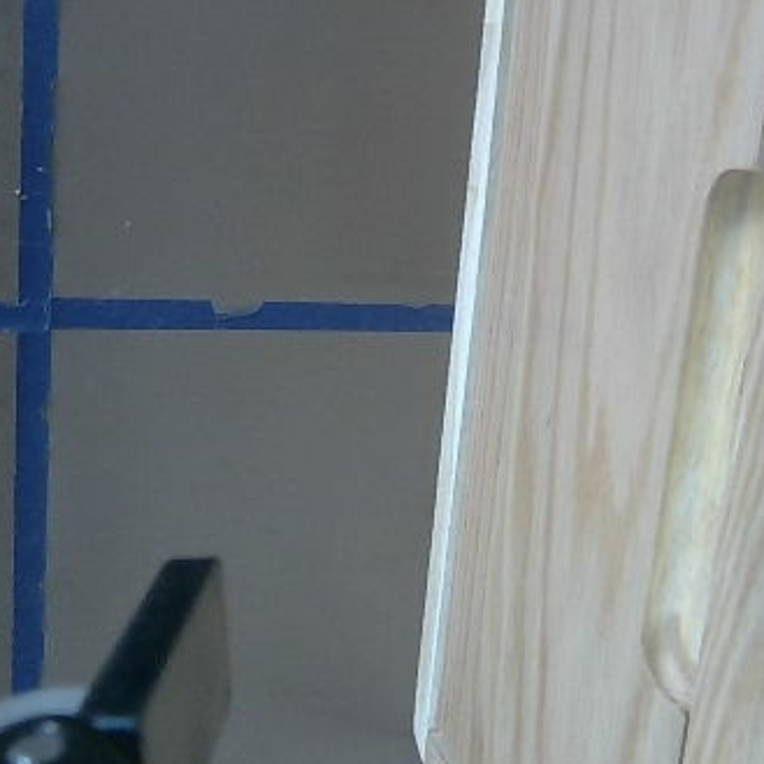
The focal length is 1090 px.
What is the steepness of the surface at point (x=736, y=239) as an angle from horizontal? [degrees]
69°
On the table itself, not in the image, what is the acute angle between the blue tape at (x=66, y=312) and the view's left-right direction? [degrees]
4°
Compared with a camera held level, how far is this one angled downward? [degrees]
68°
